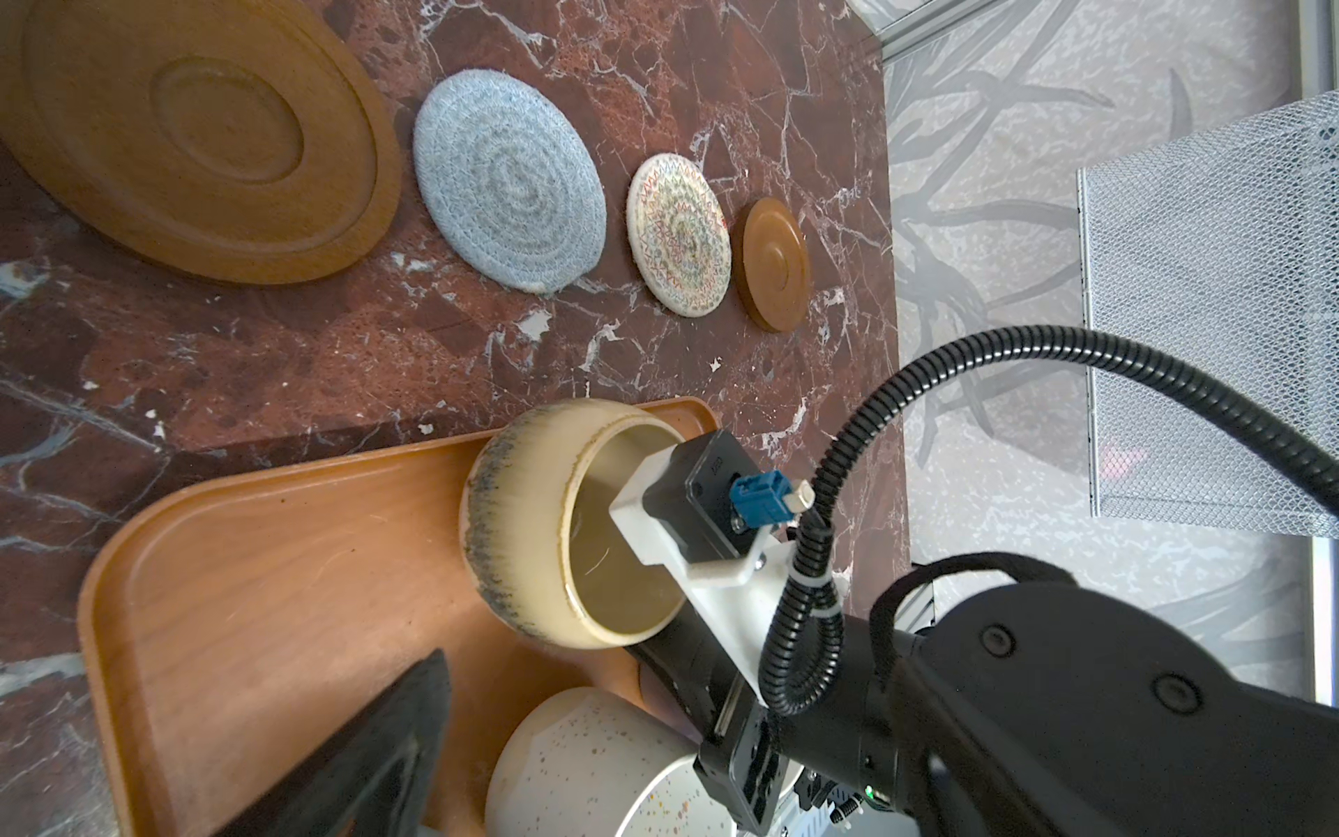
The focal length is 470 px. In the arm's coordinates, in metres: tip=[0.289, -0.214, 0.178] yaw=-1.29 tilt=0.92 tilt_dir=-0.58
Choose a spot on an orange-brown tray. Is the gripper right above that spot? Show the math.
Orange-brown tray: pixel (290, 579)
Going straight down, the gripper lands at: (401, 561)
Offset right in the image ≈ -0.040 m
Offset up in the image ≈ -0.001 m
Image right, in the arm's axes = (cos(yaw), sin(yaw)) = (cos(-1.29), sin(-1.29)) = (0.277, -0.961)
Image up, in the arm's axes = (-sin(yaw), cos(yaw)) = (0.961, 0.277)
Move = offset right · image right + offset up · image up = -0.040 · (0.277, -0.961) + (-0.001) · (0.961, 0.277) = (-0.012, 0.038) m
New position = tip + move = (0.289, -0.214) + (-0.012, 0.038) = (0.277, -0.176) m
Distance to move = √((-0.012)² + 0.038²) = 0.040 m
Lined up (within 0.02 m)? 0.040 ≥ 0.02, so no
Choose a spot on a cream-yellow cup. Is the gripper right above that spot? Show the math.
Cream-yellow cup: pixel (521, 521)
Going straight down, the gripper lands at: (401, 561)
Offset right in the image ≈ 0.016 m
Offset up in the image ≈ 0.022 m
Image right, in the arm's axes = (cos(yaw), sin(yaw)) = (cos(-1.29), sin(-1.29)) = (0.277, -0.961)
Image up, in the arm's axes = (-sin(yaw), cos(yaw)) = (0.961, 0.277)
Move = offset right · image right + offset up · image up = 0.016 · (0.277, -0.961) + 0.022 · (0.961, 0.277) = (0.026, -0.009) m
New position = tip + move = (0.289, -0.214) + (0.026, -0.009) = (0.315, -0.223) m
Distance to move = √(0.026² + (-0.009)²) = 0.028 m
Lined up (within 0.02 m)? 0.028 ≥ 0.02, so no
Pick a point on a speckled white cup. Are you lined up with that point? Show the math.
Speckled white cup: pixel (579, 761)
Going straight down, the gripper lands at: (401, 561)
Offset right in the image ≈ 0.056 m
Offset up in the image ≈ -0.080 m
Image right, in the arm's axes = (cos(yaw), sin(yaw)) = (cos(-1.29), sin(-1.29)) = (0.277, -0.961)
Image up, in the arm's axes = (-sin(yaw), cos(yaw)) = (0.961, 0.277)
Move = offset right · image right + offset up · image up = 0.056 · (0.277, -0.961) + (-0.080) · (0.961, 0.277) = (-0.061, -0.076) m
New position = tip + move = (0.289, -0.214) + (-0.061, -0.076) = (0.228, -0.290) m
Distance to move = √((-0.061)² + (-0.076)²) = 0.097 m
Lined up (within 0.02 m)? 0.097 ≥ 0.02, so no
